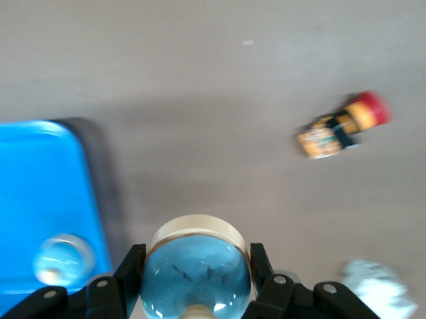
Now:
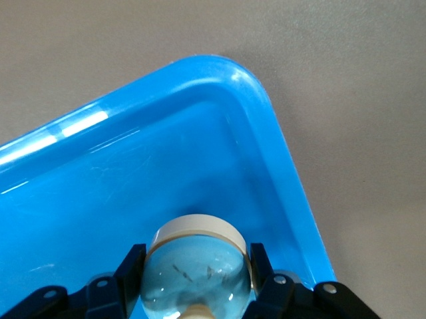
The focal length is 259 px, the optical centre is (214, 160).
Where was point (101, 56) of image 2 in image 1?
[14, 96]
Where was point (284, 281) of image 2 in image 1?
on the gripper
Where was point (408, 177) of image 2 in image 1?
[167, 210]
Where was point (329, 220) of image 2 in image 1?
[122, 220]
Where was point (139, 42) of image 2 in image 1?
[36, 96]
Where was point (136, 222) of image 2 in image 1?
[15, 187]
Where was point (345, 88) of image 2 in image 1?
[138, 153]
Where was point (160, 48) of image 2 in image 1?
[46, 102]
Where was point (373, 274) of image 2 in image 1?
hidden
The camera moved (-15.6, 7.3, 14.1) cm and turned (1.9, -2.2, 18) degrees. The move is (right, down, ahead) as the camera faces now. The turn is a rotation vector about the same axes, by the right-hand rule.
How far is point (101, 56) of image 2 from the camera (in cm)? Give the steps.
In image 1: (14, 96)
Lens distortion: small
With the camera's turn undone = (14, 96) rotated by (-1.9, 2.2, -18) degrees = (22, 168)
Disparity in y = 168 - 56 = 112 px
Pixels from centre = 168 - 160 = 8 px
Depth = (focal length * move down - pixels from centre * move ahead) / disparity = (259 * 7.3 - 8 * 14.1) / 112 = (1890.7 - 112.8) / 112 = 1777.9 / 112 = 15.9 cm
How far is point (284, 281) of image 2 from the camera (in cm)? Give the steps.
In image 1: it moves with the camera, so can't triangulate
Depth ≈ 11.1 cm
